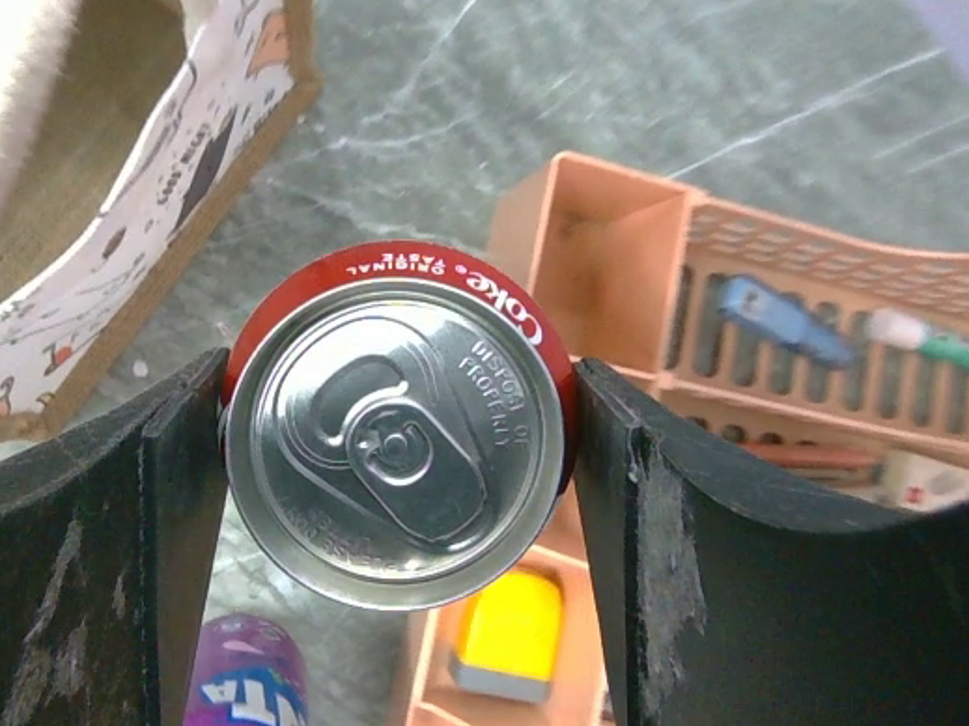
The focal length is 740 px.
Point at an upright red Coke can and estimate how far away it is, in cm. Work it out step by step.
Position in the image: (398, 418)
Edges: (398, 241), (398, 611)
Size in pixels = 611 − 241 = 370 px
Actual size ≈ 5.9 cm
Distance from the camera = focal length × actual size / size in pixels = 740 × 5.9 / 370 = 11.8 cm
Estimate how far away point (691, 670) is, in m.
0.082
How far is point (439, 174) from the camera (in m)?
0.385
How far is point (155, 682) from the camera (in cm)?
9.0
